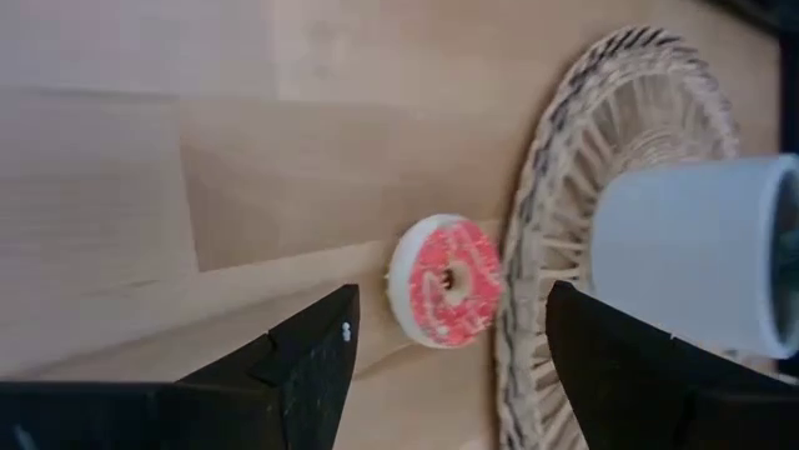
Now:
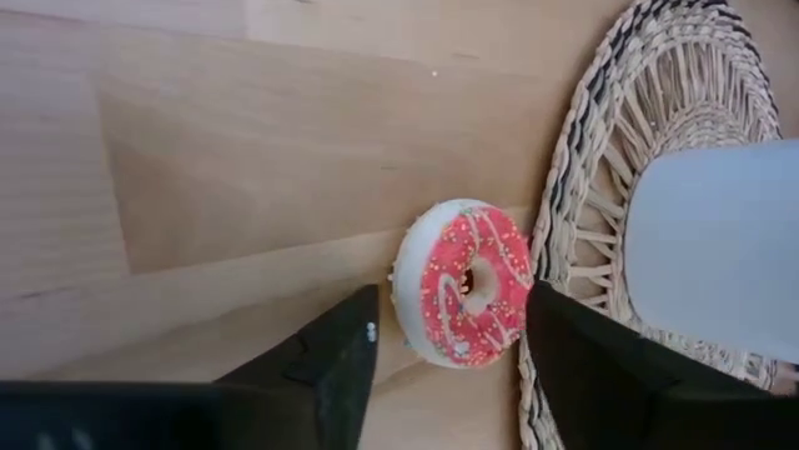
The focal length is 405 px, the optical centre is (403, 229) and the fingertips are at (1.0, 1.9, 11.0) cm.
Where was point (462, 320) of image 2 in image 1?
[443, 308]
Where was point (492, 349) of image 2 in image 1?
[468, 332]
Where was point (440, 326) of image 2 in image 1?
[425, 313]
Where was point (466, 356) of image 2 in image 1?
[446, 337]
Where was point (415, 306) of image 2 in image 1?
[405, 297]
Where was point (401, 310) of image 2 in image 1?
[394, 301]
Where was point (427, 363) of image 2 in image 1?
[415, 344]
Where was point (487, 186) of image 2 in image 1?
[465, 204]
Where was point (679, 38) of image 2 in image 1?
[635, 73]
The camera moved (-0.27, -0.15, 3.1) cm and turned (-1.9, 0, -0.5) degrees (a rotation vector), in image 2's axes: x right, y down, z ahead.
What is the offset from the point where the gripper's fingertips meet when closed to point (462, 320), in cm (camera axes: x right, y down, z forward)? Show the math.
Match in image 1: (443, 308)
Lens distortion: small
Without the rotation = (443, 308) rotated by (1.9, 0, 0.5) degrees = (442, 294)
Shift in y = 294 − 320 = -26 px
Pixels from centre = 294 − 229 = 65 px
Depth = (focal length × move down − pixels from centre × move ahead) / shift = (405 × (-0.15) − 65 × 3.1) / (-26) = (-60.75 − 201.5) / (-26) = -262.25 / (-26) = 10.1 cm
Right of the camera = (x − centre x) × depth / focal length = (462 − 403) × 10.1 / 405 = 1.5 cm
Down from the camera = (y − centre y) × depth / focal length = (320 − 229) × 10.1 / 405 = 2.3 cm
Offset = (right, down, depth) − fingertips = (1.5, 2.3, 10.1) − (1.0, 1.9, 11.0) = (0.5, 0.4, -0.9) cm
Is that point where the fingertips would close? yes
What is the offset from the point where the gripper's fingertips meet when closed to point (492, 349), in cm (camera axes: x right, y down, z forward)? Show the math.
Match in image 1: (468, 332)
Lens distortion: small
Without the rotation = (468, 332) rotated by (1.9, 0, 0.5) degrees = (467, 318)
Shift in y = 318 − 349 = -31 px
Pixels from centre = 318 − 229 = 89 px
Depth = (focal length × move down − pixels from centre × move ahead) / shift = (405 × (-0.15) − 89 × 3.1) / (-31) = (-60.75 − 275.9) / (-31) = -336.65 / (-31) = 10.9 cm
Right of the camera = (x − centre x) × depth / focal length = (492 − 403) × 10.9 / 405 = 2.4 cm
Down from the camera = (y − centre y) × depth / focal length = (349 − 229) × 10.9 / 405 = 3.2 cm
Offset = (right, down, depth) − fingertips = (2.4, 3.2, 10.9) − (1.0, 1.9, 11.0) = (1.4, 1.3, -0.1) cm
Is that point where the fingertips would close? maybe
